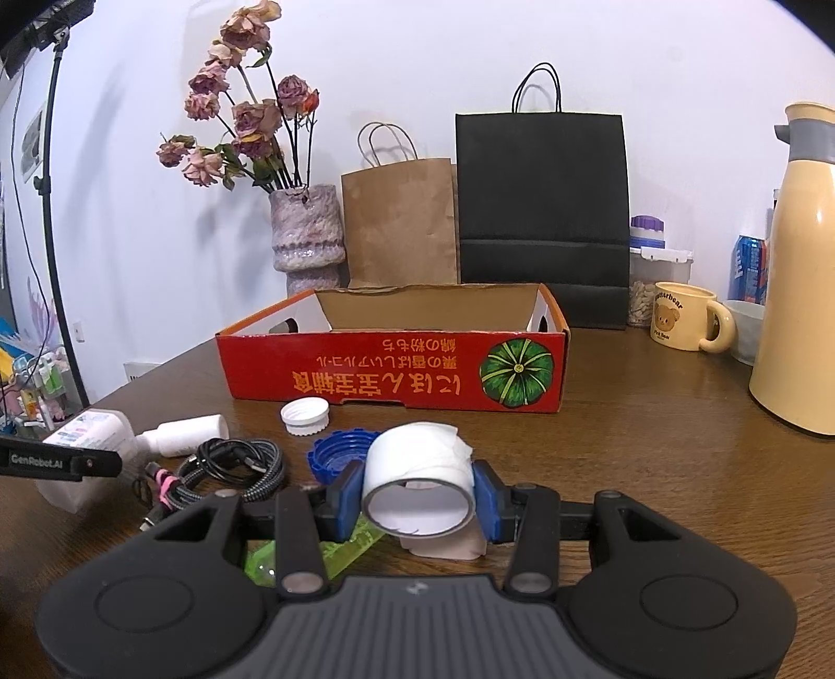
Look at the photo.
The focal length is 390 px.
Query: Which direction, right or left in the image, do you nudge the white lid at x=651, y=253 to move it nearer the small white cap at x=306, y=416?
Result: left
Query: Picture a shutter sliding up over the image from the bottom. Which gets covered first: the white lid at x=651, y=253 or the white tape roll at x=418, y=470?
Result: the white tape roll
Query: Starting at the white tape roll at x=418, y=470 in the picture, which horizontal direction leads away from the white lid at x=651, y=253, right or left?
Result: left
